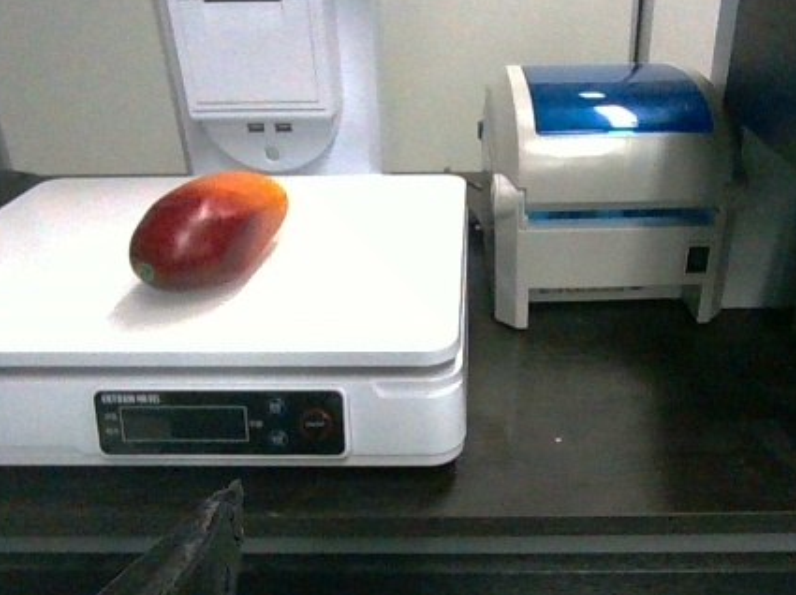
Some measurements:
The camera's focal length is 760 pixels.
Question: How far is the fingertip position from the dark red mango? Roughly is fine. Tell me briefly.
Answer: About 353 millimeters straight-line.

